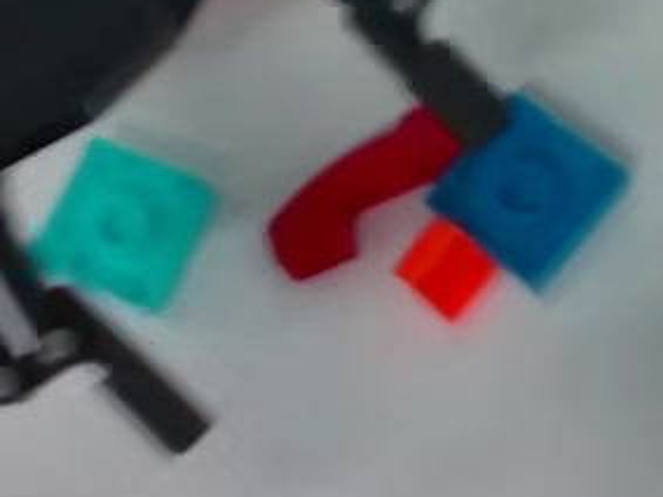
How far from the camera would you say the spot at pixel x=294, y=275 is?
(1) 170 mm
(2) 313 mm
(3) 575 mm
=> (2) 313 mm
which one closer to camera, the spot at pixel x=650, y=470 or the spot at pixel x=59, y=352?
(1) the spot at pixel x=59, y=352
(2) the spot at pixel x=650, y=470
=> (1) the spot at pixel x=59, y=352
How far away does the spot at pixel x=29, y=132 sit from the point where this was shot?
(1) 211 mm
(2) 98 mm
(3) 457 mm
(4) 988 mm
=> (1) 211 mm
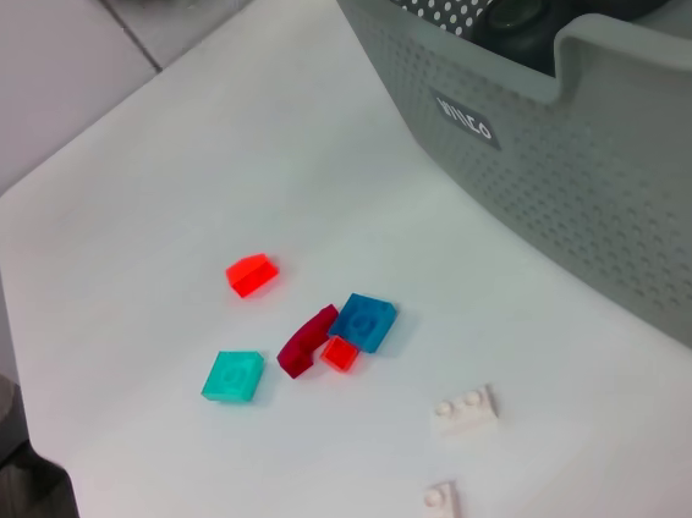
How far from the camera would you say the spot at pixel x=682, y=156 is?
(1) 229 mm
(2) 112 mm
=> (1) 229 mm
which one closer to camera, the spot at pixel x=607, y=282 or the spot at pixel x=306, y=254?
(1) the spot at pixel x=607, y=282
(2) the spot at pixel x=306, y=254
=> (1) the spot at pixel x=607, y=282
How far away does the spot at pixel x=600, y=463 sit from the point where this was shot?
(1) 336 mm
(2) 569 mm
(3) 966 mm
=> (1) 336 mm
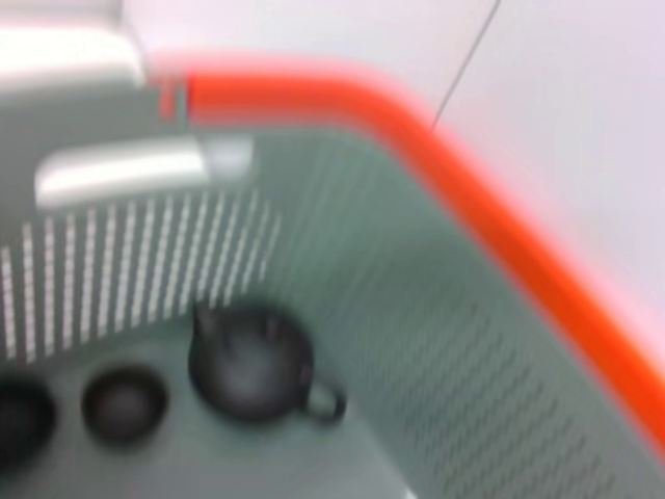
How far from the camera would you say the spot at pixel x=559, y=226 is?
(1) 306 mm
(2) 206 mm
=> (1) 306 mm
How far away does the spot at pixel x=206, y=338 sit from the point where this was shot?
(1) 391 mm
(2) 202 mm
(3) 757 mm
(4) 105 mm
=> (1) 391 mm
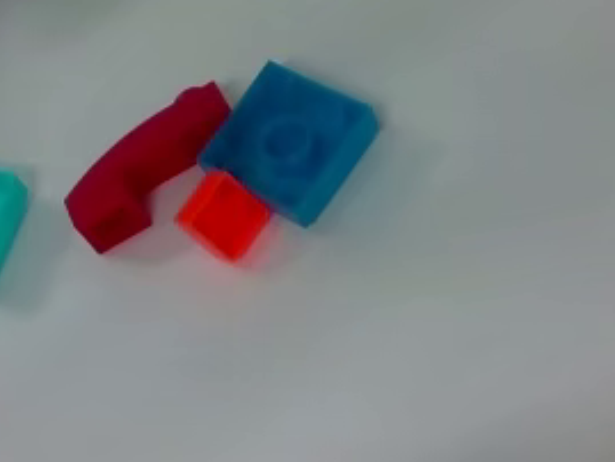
How far from the camera would you say the spot at pixel x=58, y=264 is?
(1) 220 mm
(2) 351 mm
=> (2) 351 mm
How far away does the spot at pixel x=440, y=417 sit from the point where this was shot?
(1) 1426 mm
(2) 659 mm
(3) 3086 mm
(4) 304 mm
=> (4) 304 mm
